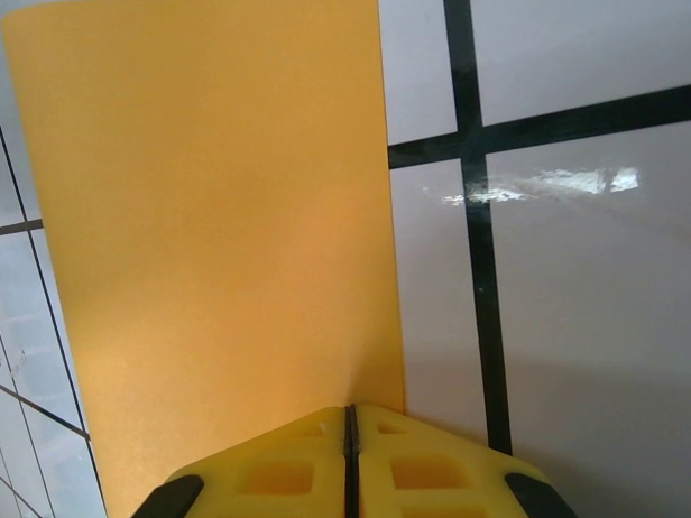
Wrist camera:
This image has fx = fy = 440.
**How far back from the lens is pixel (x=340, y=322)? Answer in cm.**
8.8

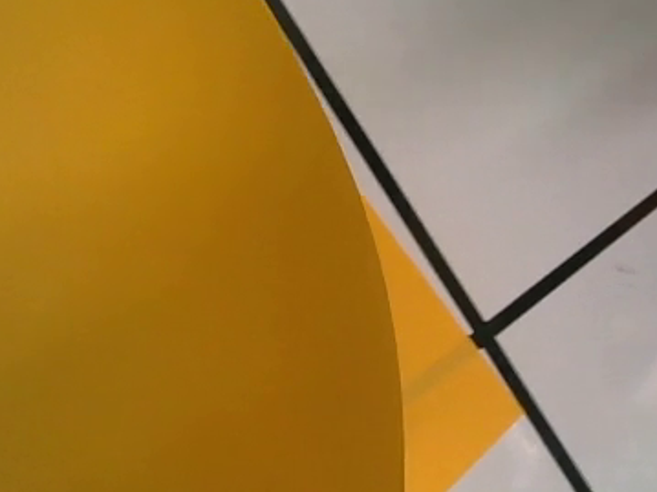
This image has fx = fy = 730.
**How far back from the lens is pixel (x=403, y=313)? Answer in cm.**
15.1

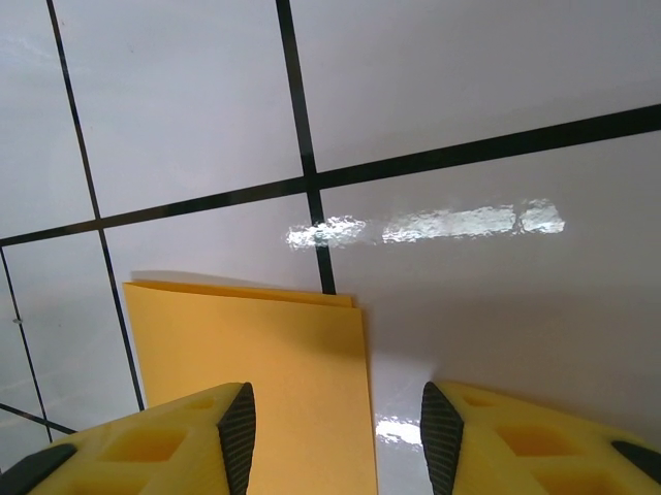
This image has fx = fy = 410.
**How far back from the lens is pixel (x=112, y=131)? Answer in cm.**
13.8

